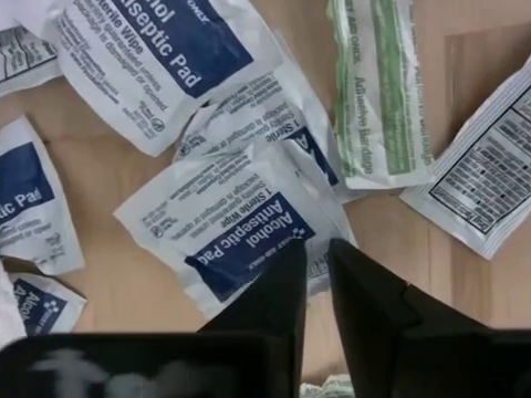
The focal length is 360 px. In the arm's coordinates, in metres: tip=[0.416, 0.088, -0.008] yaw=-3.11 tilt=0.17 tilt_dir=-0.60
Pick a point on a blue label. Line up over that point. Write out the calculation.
Blue label: pixel (228, 261)
Going straight down, the gripper lands at: (327, 257)
Offset right in the image ≈ -0.029 m
Offset up in the image ≈ 0.000 m
Image right, in the arm's axes = (cos(yaw), sin(yaw)) = (cos(-3.11), sin(-3.11)) = (-1.000, -0.032)
Image up, in the arm's axes = (-sin(yaw), cos(yaw)) = (0.032, -1.000)
Move = offset right × image right + offset up × image up = -0.029 × (-1.000, -0.032) + 0.000 × (0.032, -1.000) = (0.029, 0.001) m
New position = tip + move = (0.416, 0.088) + (0.029, 0.001) = (0.445, 0.089) m
Length of the move = √(0.029² + 0.001²) = 0.029 m
Lined up to begin with (within 0.02 m)? 0.029 ≥ 0.02, so no
